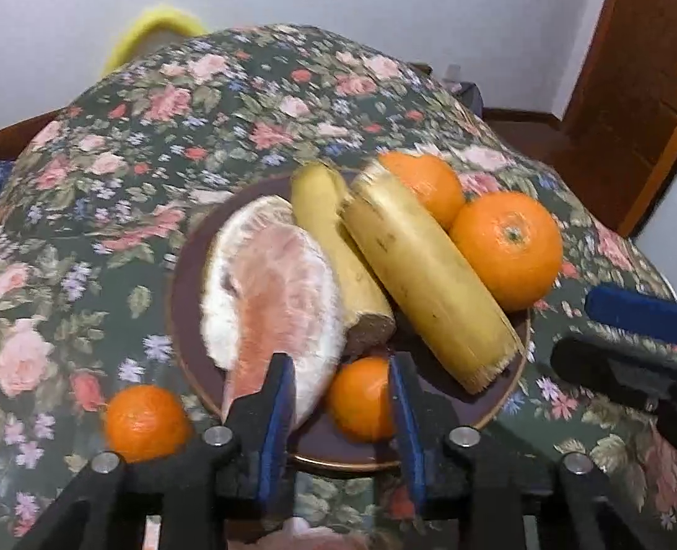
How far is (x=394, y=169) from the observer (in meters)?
0.202

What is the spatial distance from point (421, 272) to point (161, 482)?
12.5cm

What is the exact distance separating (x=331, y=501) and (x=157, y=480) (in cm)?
9.5

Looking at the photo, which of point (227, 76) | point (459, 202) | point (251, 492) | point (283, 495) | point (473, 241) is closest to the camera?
point (251, 492)

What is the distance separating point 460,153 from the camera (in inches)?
14.29

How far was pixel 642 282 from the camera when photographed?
26.6 cm

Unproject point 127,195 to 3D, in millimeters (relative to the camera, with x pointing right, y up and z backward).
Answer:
(-201, 75, -316)

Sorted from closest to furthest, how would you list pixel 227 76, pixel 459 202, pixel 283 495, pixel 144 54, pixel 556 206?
1. pixel 283 495
2. pixel 459 202
3. pixel 556 206
4. pixel 227 76
5. pixel 144 54

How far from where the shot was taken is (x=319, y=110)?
0.447 meters

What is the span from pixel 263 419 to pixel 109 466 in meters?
0.040

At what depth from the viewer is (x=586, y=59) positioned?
154.3 cm

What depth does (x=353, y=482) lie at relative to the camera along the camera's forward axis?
14.4 centimetres

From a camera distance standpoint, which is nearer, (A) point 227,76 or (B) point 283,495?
(B) point 283,495

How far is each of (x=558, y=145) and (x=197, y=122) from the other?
6.940 ft

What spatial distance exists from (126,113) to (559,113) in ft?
7.652

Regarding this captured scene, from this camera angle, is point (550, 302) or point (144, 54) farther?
point (144, 54)

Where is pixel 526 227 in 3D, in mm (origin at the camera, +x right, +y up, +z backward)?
(91, 23, -168)

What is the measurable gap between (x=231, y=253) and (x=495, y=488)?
6.39 inches

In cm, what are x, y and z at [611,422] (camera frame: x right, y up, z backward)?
(14.9, -8.2, -15.8)

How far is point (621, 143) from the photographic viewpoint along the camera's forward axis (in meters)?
1.505

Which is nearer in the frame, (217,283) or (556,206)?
(217,283)

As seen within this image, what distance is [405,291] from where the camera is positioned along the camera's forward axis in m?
0.161

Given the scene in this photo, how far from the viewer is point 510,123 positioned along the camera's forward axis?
6.207 feet
